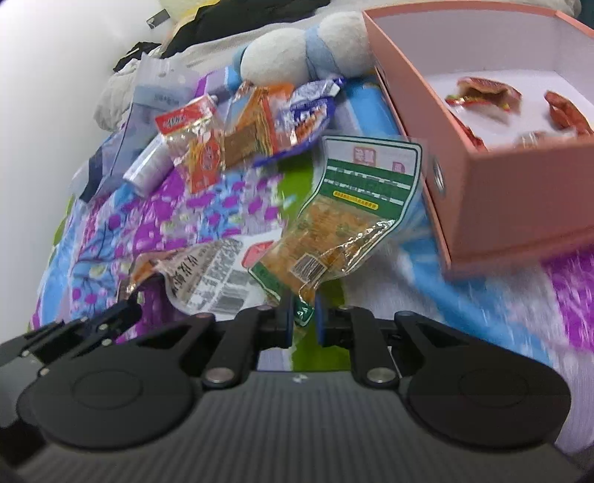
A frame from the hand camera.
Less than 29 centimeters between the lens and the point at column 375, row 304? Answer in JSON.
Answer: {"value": true}
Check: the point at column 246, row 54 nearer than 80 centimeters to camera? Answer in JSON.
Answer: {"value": true}
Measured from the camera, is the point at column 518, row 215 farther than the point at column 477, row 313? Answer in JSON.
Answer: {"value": false}
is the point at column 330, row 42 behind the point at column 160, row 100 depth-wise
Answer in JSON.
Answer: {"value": false}
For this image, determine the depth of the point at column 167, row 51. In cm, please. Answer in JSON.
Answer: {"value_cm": 62.8}
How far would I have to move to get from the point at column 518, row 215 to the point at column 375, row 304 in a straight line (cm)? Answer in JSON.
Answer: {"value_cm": 11.4}
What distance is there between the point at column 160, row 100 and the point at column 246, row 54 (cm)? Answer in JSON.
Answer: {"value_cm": 16.4}
